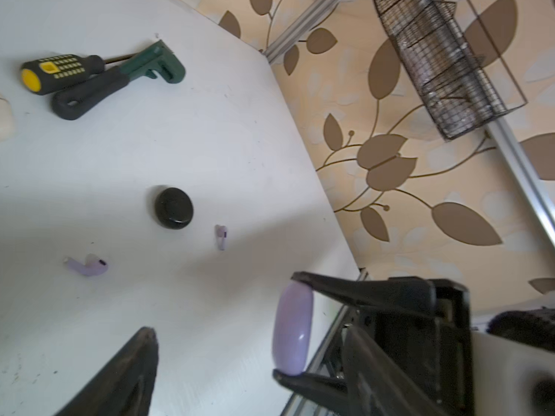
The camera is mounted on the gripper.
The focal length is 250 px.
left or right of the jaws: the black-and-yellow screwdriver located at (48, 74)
Should be left.
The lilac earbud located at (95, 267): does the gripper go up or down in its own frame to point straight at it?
In the gripper's frame, pointing straight at the lilac earbud located at (95, 267) requires the gripper to move down.
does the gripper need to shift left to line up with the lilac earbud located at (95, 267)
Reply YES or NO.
YES
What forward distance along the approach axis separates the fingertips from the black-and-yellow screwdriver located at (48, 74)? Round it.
It's 20 centimetres.
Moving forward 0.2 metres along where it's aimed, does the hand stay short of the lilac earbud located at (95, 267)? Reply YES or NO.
NO
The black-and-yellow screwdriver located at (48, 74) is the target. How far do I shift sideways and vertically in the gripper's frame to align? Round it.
Move the gripper 19 centimetres left and 8 centimetres up.
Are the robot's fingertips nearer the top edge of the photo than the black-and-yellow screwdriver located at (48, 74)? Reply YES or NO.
NO.
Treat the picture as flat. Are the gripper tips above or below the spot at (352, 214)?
The gripper tips appear below the spot at (352, 214) in the picture.
